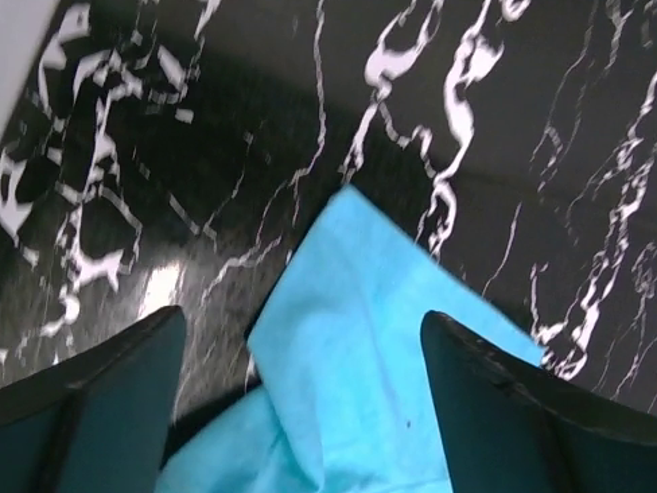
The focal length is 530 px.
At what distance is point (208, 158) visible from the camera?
19.7 cm

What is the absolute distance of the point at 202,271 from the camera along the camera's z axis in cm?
20.8

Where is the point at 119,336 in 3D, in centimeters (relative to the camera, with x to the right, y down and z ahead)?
(-4.6, 2.0, 11.4)

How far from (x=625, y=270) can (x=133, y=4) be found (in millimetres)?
301

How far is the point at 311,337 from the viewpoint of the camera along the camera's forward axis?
0.767ft

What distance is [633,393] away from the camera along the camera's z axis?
36.2 cm

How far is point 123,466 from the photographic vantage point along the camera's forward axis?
0.10 m

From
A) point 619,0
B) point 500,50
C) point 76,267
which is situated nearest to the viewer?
point 76,267

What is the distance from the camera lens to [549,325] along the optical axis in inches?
12.00

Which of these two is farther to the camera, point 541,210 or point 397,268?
point 541,210

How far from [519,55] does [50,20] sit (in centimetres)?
19.5

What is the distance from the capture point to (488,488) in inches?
3.75

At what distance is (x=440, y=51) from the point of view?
8.92 inches

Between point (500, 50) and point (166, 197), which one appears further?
point (500, 50)

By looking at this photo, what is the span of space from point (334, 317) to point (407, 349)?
4.8 centimetres

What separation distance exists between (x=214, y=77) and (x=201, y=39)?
0.01 meters

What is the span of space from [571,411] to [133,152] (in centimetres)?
16.0

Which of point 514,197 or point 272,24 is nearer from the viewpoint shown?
point 272,24

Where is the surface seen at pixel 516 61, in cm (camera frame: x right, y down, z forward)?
(8.6, -8.5, 24.5)

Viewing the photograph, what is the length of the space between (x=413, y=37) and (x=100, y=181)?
0.14 m

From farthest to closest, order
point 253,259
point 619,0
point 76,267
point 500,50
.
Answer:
1. point 619,0
2. point 500,50
3. point 253,259
4. point 76,267

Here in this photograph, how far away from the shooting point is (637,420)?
75mm

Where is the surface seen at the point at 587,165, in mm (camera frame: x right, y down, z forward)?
(137, -43, 283)
